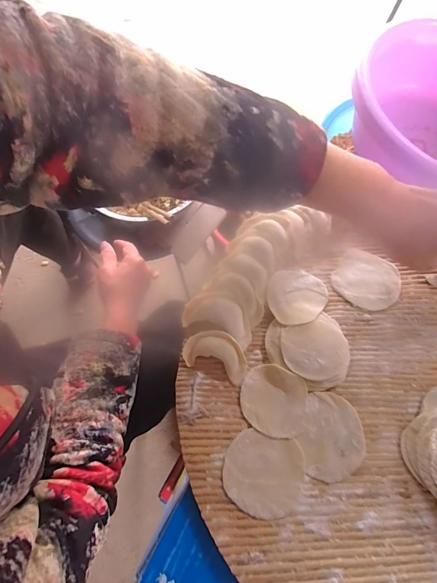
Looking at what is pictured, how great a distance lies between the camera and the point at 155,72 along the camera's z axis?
17.8 cm

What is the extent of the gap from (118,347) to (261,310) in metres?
0.191

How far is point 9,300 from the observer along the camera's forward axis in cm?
97.8

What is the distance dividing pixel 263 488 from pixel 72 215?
0.574m

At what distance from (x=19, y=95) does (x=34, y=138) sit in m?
0.023

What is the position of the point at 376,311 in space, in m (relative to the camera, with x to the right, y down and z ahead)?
(0.147, 0.018, 0.288)

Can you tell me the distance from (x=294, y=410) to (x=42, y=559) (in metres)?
0.206

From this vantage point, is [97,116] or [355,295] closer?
[97,116]

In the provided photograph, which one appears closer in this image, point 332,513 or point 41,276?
point 332,513

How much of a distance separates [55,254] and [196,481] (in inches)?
30.12

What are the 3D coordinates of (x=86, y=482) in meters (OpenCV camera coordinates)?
(-0.131, 0.190, 0.309)

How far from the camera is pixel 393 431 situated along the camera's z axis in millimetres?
254

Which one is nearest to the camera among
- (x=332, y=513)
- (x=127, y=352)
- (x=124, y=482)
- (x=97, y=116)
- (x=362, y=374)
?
(x=97, y=116)

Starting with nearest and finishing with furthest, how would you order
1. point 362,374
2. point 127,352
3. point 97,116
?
point 97,116
point 362,374
point 127,352

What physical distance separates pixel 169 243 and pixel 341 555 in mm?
490

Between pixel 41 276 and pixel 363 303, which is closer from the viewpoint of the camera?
pixel 363 303

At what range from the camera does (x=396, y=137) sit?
1.357 feet

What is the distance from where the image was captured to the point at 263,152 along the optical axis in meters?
0.198

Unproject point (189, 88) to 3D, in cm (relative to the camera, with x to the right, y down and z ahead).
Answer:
(-1.7, -12.0, 18.3)

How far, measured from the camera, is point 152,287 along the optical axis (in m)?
1.013

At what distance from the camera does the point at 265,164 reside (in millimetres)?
201

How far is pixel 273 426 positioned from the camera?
250mm

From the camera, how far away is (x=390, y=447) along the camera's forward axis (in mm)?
250
